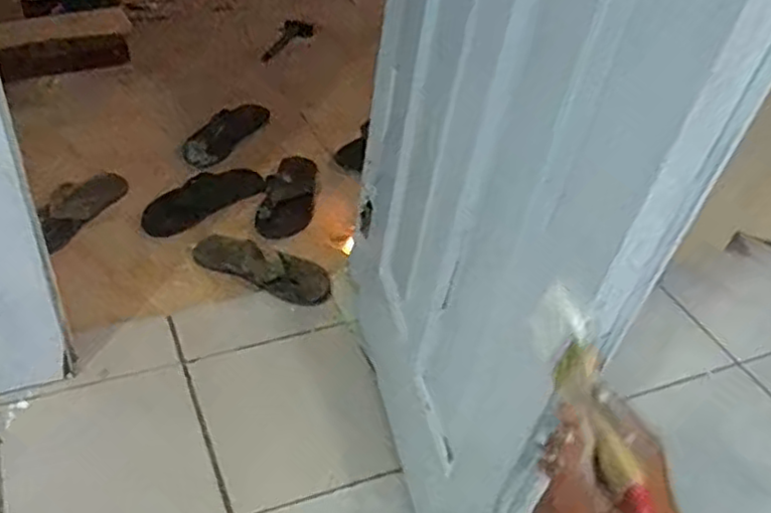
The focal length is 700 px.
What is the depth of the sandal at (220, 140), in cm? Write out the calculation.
Endpoints: (189, 164), (260, 105)
True size: about 22.5 cm
Size in the image = sqrt((260 - 189)^2 + (164 - 105)^2) = 92 px
Distance = focal length * true size / size in the image = 700 * 22.5 / 92 = 171.2 cm
